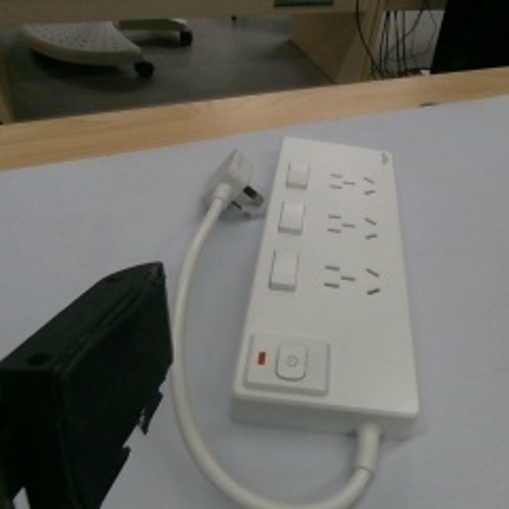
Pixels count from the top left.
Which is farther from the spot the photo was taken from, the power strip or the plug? The plug.
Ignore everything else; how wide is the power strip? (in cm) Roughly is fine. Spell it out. Eight centimetres.
